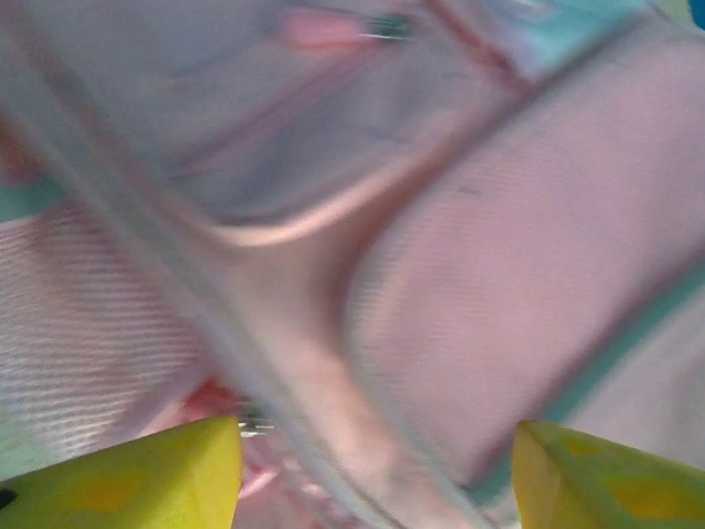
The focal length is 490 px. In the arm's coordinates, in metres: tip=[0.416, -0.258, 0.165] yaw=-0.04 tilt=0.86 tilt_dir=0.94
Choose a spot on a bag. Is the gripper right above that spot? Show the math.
Bag: pixel (447, 225)
Where the gripper would land: (250, 415)
Offset right in the picture ≈ 0.058 m
Offset up in the picture ≈ 0.065 m
Picture right, in the arm's axes = (cos(yaw), sin(yaw)) = (cos(-0.04), sin(-0.04)) = (0.999, -0.040)
Picture up, in the arm's axes = (-sin(yaw), cos(yaw)) = (0.040, 0.999)
Move = offset right × picture right + offset up × picture up = 0.058 × (0.999, -0.040) + 0.065 × (0.040, 0.999) = (0.061, 0.063) m
New position = tip + move = (0.416, -0.258) + (0.061, 0.063) = (0.477, -0.195) m
Length of the move = √(0.061² + 0.063²) = 0.088 m
Lined up (within 0.02 m)? 0.088 ≥ 0.02, so no
